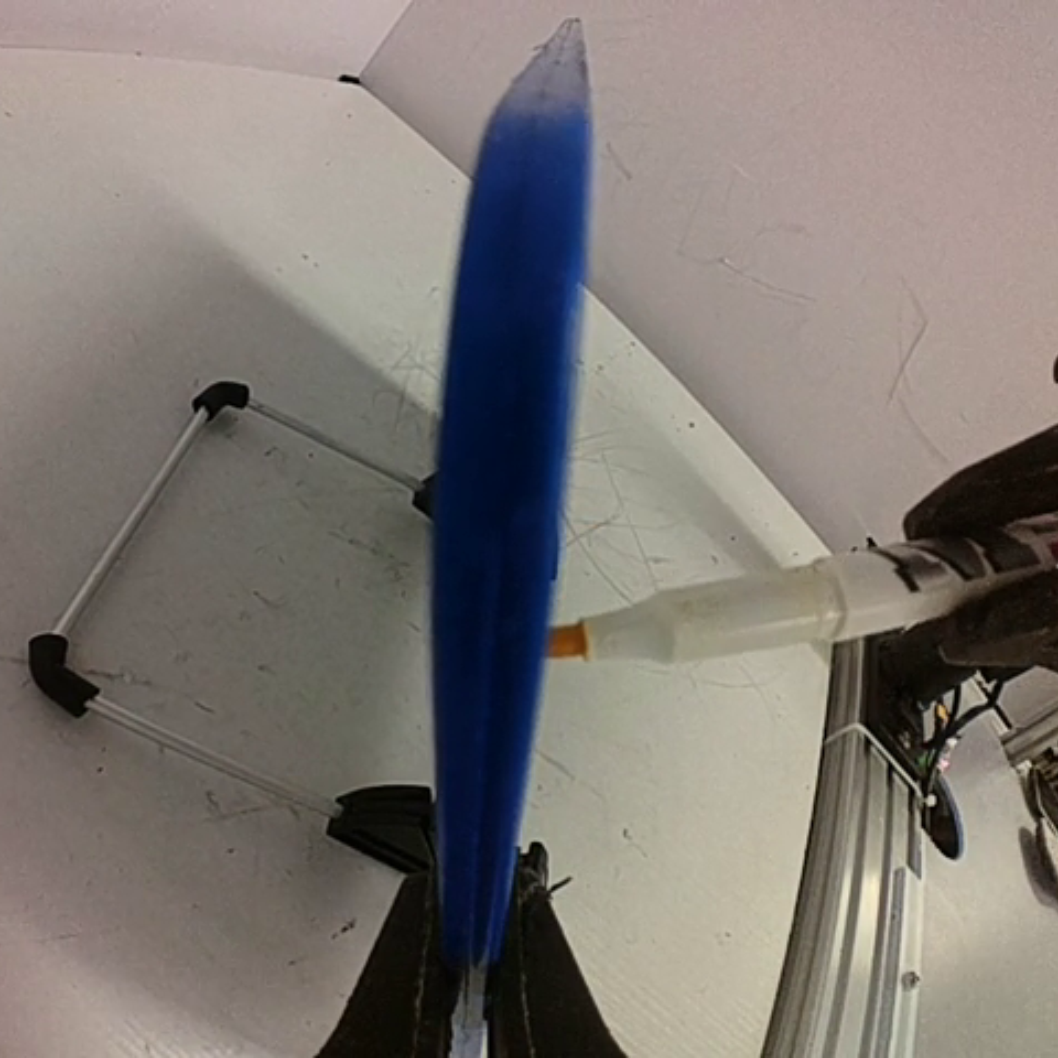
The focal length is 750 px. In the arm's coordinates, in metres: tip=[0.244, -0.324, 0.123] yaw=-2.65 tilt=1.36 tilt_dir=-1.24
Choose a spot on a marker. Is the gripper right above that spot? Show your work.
Marker: pixel (876, 589)
Going straight down, the gripper lands at: (206, 1004)
Error right in the image ≈ 0.013 m
Error up in the image ≈ 0.017 m
Image right, in the arm's axes = (cos(yaw), sin(yaw)) = (cos(-2.65), sin(-2.65)) = (-0.882, -0.472)
Image up, in the arm's axes = (-sin(yaw), cos(yaw)) = (0.472, -0.882)
Move = error right × image right + error up × image up = 0.013 × (-0.882, -0.472) + 0.017 × (0.472, -0.882) = (-0.003, -0.021) m
Target = tip + move = (0.244, -0.324) + (-0.003, -0.021) = (0.241, -0.345) m
Distance to move = √((-0.003)² + (-0.021)²) = 0.021 m
Lined up (within 0.02 m)? 0.021 ≥ 0.02, so no
